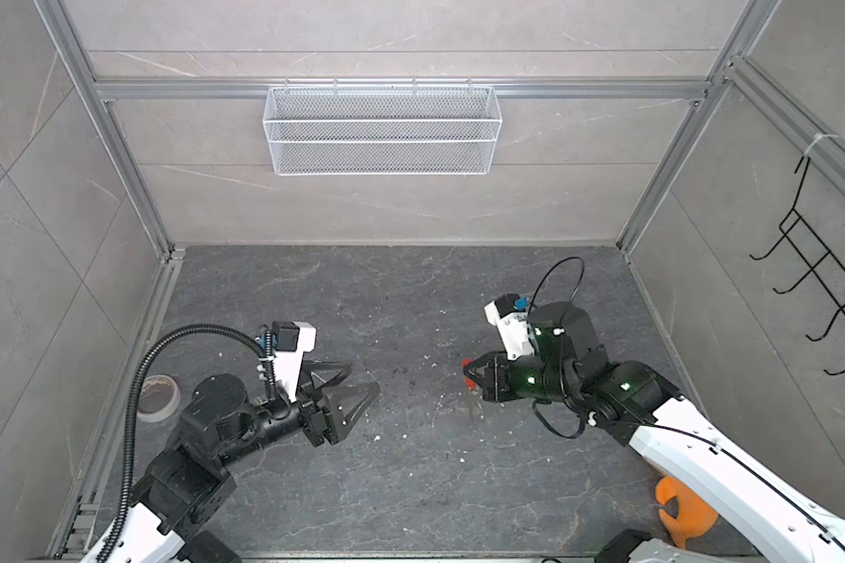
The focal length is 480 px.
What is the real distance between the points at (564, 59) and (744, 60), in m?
0.31
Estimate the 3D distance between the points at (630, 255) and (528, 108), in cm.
53.5
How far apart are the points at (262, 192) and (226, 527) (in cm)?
70.0
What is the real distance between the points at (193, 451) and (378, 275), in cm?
70.3
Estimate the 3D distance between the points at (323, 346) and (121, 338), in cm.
45.4
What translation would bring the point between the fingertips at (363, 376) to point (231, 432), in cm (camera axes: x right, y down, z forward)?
-13.9, 3.6, -12.7
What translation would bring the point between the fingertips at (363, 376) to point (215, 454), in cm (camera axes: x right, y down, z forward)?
-15.4, 5.8, -13.3
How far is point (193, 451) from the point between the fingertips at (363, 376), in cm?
22.4
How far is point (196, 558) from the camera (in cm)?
65.3
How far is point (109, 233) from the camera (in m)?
1.02
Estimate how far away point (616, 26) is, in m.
0.86
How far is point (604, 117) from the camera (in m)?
1.00
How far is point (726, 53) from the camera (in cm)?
87.9
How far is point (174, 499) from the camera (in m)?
0.50
